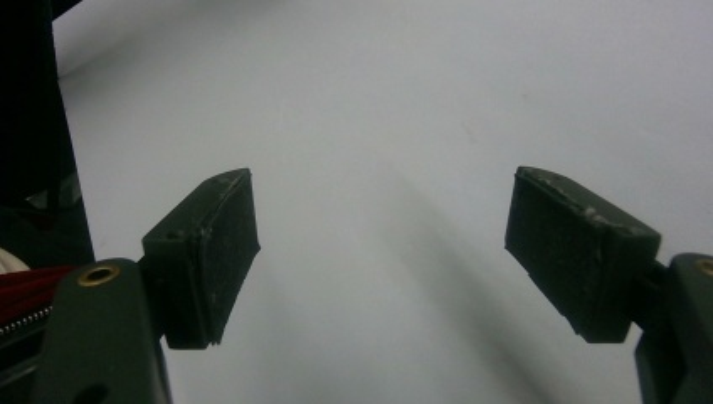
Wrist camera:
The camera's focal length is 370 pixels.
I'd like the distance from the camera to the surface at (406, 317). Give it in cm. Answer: approximately 13.9 cm
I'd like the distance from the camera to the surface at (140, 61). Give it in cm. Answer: approximately 33.2 cm
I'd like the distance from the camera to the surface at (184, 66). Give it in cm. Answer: approximately 29.8 cm
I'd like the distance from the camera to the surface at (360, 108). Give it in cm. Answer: approximately 20.6 cm
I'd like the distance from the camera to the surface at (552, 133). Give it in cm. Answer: approximately 15.9 cm
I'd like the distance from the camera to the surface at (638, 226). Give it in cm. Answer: approximately 6.8 cm
